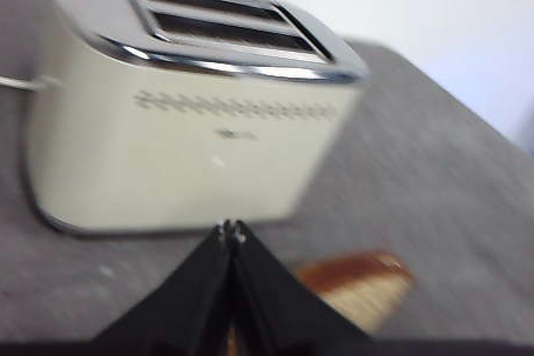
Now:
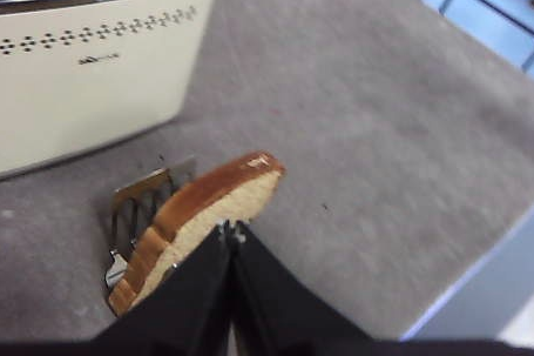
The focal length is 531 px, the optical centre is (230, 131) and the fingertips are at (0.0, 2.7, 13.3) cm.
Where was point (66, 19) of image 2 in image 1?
[219, 88]
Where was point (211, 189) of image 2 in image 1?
[337, 272]
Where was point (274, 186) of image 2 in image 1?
[399, 301]
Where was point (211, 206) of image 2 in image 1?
[334, 294]
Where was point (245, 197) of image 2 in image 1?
[369, 301]
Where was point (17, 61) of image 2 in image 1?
[165, 117]
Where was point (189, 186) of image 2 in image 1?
[312, 265]
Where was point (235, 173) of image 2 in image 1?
[364, 264]
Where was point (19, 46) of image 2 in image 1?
[171, 103]
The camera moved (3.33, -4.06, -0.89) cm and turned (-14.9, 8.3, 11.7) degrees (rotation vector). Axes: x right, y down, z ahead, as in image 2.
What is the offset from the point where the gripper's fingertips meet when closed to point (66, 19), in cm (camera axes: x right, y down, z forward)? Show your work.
In image 1: (219, 88)
Lens distortion: small
With the camera's turn undone = (219, 88) rotated by (14.9, -8.3, -11.7) degrees = (114, -47)
Shift in y = -47 − 19 = -66 px
Pixels from centre = -47 − 131 = -178 px
Depth = (focal length × move down − pixels from centre × move ahead) / shift = (531 × (-4.06) − (-178) × (-0.89)) / (-66) = (-2155.86 − 158.42) / (-66) = -2314.28 / (-66) = 35.1 cm
Right of the camera = (x − centre x) × depth / focal length = (66 − 230) × 35.1 / 531 = -10.8 cm
Down from the camera = (y − centre y) × depth / focal length = (19 − 131) × 35.1 / 531 = -7.4 cm
From the fingertips = (right, down, depth) − fingertips = (-10.8, -7.4, 35.1) − (0.0, 2.7, 13.3) = (-10.8, -10.1, 21.8) cm
Between the fingers? no
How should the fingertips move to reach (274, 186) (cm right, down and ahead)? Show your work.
In image 1: (399, 301)
Lens distortion: small
With the camera's turn undone = (399, 301) rotated by (14.9, -8.3, -11.7) degrees = (328, 128)
Shift in y = 128 − 186 = -58 px
Pixels from centre = 128 − 131 = -3 px
Depth = (focal length × move down − pixels from centre × move ahead) / shift = (531 × (-4.06) − (-3) × (-0.89)) / (-58) = (-2155.86 − 2.67) / (-58) = -2158.53 / (-58) = 37.2 cm
Right of the camera = (x − centre x) × depth / focal length = (274 − 230) × 37.2 / 531 = 3.1 cm
Down from the camera = (y − centre y) × depth / focal length = (186 − 131) × 37.2 / 531 = 3.9 cm
From the fingertips = (right, down, depth) − fingertips = (3.1, 3.9, 37.2) − (0.0, 2.7, 13.3) = (3.1, 1.2, 23.9) cm
Between the fingers? no
